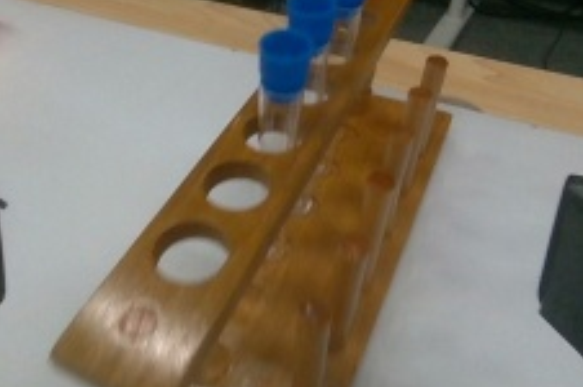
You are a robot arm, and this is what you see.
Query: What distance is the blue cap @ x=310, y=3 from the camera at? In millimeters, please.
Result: 193
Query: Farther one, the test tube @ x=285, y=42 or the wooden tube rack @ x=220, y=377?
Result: wooden tube rack
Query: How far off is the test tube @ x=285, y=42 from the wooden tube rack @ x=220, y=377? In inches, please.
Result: 4.8
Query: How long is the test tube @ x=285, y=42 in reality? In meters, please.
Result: 0.041
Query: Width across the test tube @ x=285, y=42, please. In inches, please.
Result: 0.5
